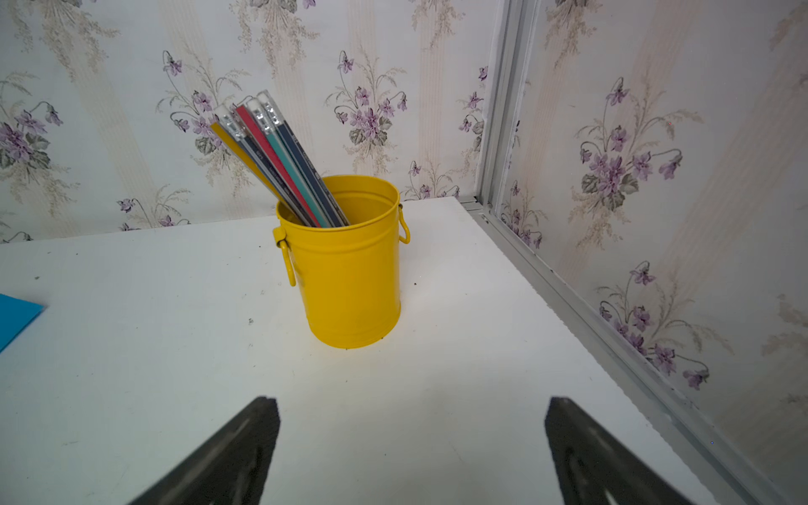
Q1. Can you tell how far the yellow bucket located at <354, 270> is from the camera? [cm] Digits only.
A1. 23

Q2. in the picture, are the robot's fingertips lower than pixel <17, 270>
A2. yes

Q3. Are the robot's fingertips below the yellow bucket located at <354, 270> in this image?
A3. yes

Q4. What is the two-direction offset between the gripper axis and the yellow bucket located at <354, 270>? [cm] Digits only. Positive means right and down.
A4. (-5, 3)

